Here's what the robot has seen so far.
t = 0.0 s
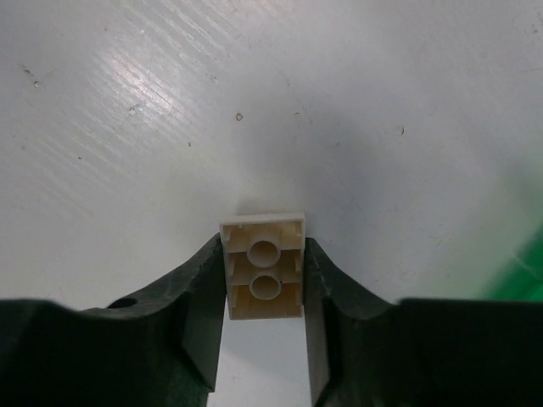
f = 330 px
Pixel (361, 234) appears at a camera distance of 15 cm.
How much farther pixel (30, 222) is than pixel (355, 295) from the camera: 6 cm.
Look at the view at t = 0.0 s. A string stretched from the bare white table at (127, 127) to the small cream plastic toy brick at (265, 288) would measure 8 cm.
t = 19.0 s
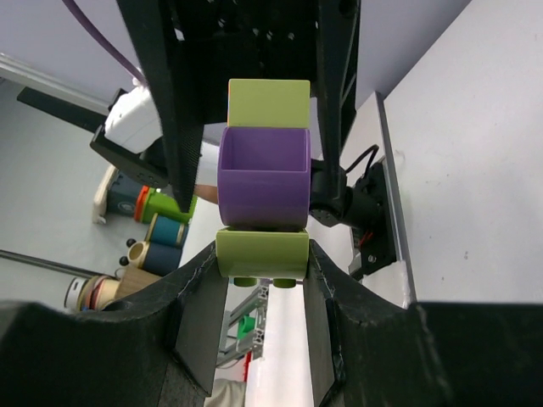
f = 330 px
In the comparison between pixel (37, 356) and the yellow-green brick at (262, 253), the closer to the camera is pixel (37, 356).
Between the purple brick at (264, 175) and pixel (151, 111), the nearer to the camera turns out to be the purple brick at (264, 175).
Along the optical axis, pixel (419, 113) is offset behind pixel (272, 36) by 37 cm.
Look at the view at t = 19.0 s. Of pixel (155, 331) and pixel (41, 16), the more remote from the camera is pixel (41, 16).
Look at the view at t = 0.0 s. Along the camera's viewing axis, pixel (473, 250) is 15 cm out.
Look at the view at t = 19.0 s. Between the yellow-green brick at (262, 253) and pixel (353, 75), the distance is 12 cm.
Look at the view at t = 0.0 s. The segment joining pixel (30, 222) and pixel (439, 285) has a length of 19 cm.
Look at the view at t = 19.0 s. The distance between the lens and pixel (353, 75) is 18 cm.
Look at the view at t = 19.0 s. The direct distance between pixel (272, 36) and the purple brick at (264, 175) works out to 10 cm.
